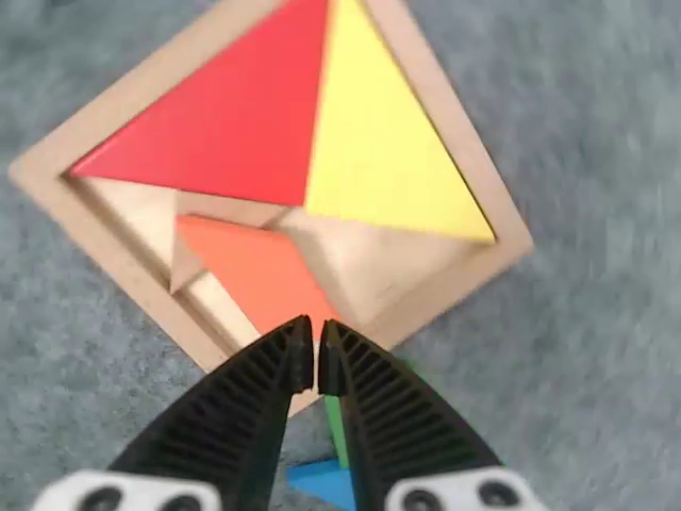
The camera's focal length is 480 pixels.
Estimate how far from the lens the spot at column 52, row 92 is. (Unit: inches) About 5.5 inches
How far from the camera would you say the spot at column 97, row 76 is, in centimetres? About 14.0 centimetres
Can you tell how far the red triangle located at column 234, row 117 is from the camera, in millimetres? About 142 millimetres
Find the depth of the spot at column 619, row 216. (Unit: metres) About 0.189 metres
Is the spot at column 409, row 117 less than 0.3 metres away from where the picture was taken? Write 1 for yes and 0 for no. 1
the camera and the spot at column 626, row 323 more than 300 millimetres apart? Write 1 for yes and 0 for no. 0
